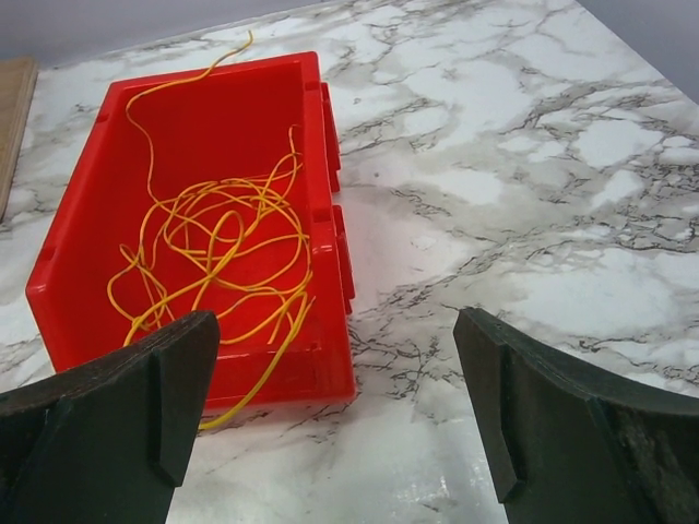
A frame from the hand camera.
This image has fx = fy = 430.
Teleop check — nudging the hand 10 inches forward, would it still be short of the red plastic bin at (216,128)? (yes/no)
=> no
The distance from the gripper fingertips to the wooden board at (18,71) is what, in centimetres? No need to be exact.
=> approx. 44 centimetres
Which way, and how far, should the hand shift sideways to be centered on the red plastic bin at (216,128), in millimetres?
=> left by 72 millimetres
